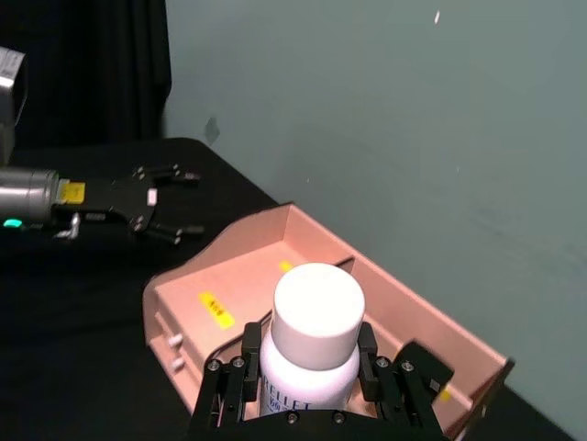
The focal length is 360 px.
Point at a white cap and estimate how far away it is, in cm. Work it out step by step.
Pixel: (318, 302)
Endpoints: (310, 369), (325, 263)
Apparent size = √((325 - 310)² + (369 - 263)²) = 107 px
Actual size ≈ 4.0 cm
Distance = focal length × actual size / apparent size = 360 × 4.0 / 107 = 13.5 cm
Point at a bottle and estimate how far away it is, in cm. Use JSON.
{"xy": [308, 346], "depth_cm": 12.5}
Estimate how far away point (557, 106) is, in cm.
35.0
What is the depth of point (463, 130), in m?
0.424
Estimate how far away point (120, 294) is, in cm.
45.3
